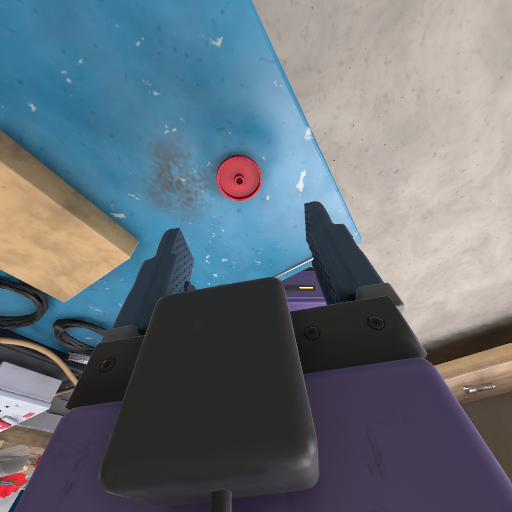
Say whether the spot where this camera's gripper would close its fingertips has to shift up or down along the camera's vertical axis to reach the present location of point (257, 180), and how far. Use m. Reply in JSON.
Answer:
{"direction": "up", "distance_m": 0.057}

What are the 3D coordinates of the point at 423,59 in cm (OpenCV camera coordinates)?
(43.3, -50.8, 61.8)

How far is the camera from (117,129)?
194mm

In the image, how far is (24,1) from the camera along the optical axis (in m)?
0.147

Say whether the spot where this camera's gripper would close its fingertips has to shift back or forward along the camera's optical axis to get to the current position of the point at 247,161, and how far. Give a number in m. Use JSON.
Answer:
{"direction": "forward", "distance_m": 0.057}

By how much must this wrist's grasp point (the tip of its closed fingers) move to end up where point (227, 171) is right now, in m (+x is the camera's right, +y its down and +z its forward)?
(-0.019, -0.063, 0.062)

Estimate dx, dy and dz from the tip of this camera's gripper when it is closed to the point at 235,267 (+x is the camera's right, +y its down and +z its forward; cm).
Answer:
(-1.8, 2.9, 13.9)

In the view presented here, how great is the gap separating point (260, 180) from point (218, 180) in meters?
0.039

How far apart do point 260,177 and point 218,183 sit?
39 mm

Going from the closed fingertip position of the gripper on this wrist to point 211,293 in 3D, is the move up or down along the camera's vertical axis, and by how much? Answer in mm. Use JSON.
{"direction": "down", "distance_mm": 24}

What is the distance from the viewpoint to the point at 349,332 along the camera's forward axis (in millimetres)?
65

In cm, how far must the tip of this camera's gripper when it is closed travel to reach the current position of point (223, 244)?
11.9

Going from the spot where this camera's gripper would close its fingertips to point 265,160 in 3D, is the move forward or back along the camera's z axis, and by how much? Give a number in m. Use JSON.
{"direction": "forward", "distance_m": 0.059}

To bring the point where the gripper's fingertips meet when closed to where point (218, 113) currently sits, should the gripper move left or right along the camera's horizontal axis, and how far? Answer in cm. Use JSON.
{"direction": "left", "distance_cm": 2.3}

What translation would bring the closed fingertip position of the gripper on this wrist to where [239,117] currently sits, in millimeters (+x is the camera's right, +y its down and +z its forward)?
(-6, -98, 37)

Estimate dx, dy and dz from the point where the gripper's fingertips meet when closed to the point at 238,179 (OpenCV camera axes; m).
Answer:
(-0.009, -0.057, 0.067)

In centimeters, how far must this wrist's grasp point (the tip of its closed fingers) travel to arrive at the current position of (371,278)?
8.7

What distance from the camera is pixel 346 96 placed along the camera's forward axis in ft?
2.162

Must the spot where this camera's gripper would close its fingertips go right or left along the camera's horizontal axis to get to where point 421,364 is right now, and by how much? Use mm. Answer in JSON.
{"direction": "right", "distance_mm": 45}

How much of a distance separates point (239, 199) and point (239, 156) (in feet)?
0.131
